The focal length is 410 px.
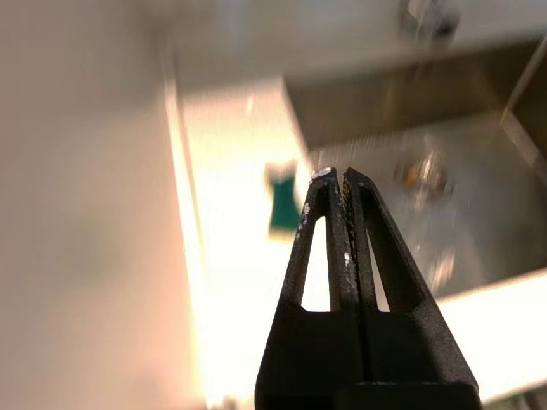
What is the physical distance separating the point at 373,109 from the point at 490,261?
0.336 m

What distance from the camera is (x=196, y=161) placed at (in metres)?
0.552

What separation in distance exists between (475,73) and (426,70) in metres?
0.107

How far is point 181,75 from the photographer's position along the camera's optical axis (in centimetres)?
63.9

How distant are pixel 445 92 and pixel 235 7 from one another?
40.5 centimetres

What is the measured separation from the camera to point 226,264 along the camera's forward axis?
0.477 m

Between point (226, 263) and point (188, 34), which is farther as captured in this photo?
point (188, 34)

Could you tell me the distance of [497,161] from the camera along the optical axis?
791mm

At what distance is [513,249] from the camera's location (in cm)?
68.7

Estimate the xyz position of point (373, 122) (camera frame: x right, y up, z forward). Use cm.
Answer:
(18.8, 15.7, 77.6)

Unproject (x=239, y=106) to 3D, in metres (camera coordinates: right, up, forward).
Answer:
(-0.048, 0.143, 0.604)

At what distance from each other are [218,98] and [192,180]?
15.1 cm

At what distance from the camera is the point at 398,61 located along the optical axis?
673 mm

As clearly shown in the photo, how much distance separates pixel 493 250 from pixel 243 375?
0.503 metres

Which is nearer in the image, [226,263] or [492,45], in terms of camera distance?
[226,263]

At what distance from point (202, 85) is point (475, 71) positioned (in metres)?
0.489

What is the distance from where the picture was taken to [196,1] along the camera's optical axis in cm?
63.9

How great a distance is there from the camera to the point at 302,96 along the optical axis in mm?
690

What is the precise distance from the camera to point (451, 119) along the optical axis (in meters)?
0.815

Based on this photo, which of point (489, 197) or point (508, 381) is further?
point (489, 197)

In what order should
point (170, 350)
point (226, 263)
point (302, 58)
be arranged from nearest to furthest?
point (170, 350) → point (226, 263) → point (302, 58)

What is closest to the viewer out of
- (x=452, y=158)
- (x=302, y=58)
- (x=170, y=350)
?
(x=170, y=350)

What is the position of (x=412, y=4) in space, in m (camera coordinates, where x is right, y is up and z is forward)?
(0.226, 0.327, 0.656)
